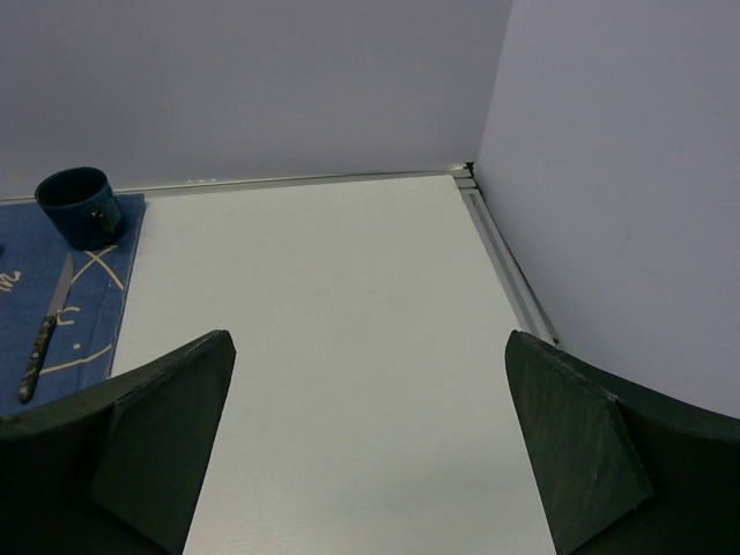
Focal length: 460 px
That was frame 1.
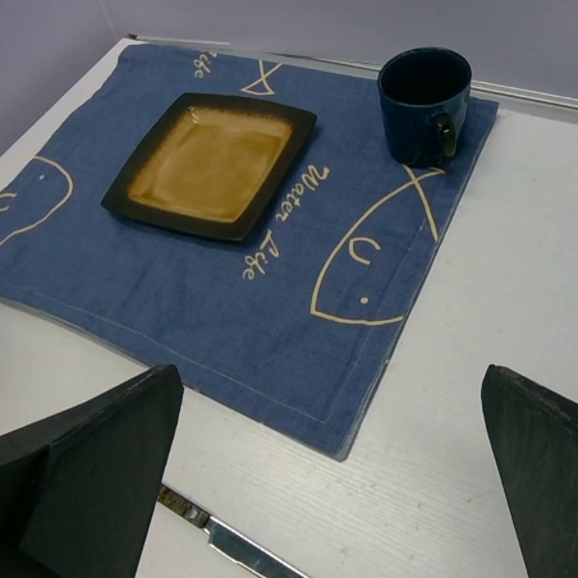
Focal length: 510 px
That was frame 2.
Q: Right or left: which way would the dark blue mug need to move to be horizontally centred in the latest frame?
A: Left.
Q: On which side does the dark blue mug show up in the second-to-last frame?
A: Left.
